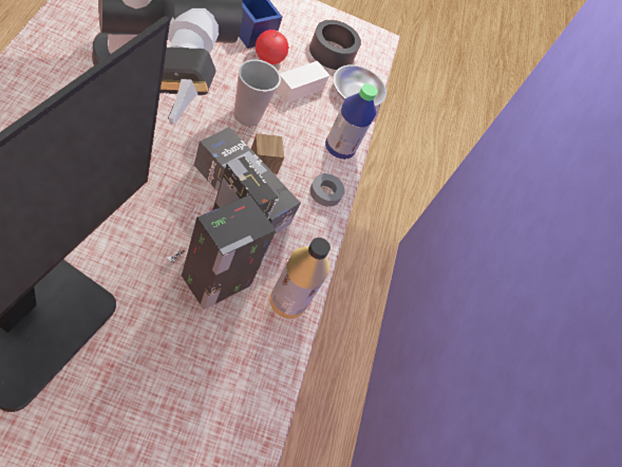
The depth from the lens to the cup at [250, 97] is 1.17 m.
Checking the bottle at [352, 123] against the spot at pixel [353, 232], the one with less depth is the bottle at [352, 123].
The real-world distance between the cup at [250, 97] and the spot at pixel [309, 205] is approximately 0.22 m.
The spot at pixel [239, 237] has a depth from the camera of 0.90 m.
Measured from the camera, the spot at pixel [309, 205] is 1.19 m away.
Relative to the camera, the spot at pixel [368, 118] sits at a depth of 1.19 m.
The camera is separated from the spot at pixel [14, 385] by 0.86 m.
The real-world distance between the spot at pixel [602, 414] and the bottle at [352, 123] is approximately 0.65 m.
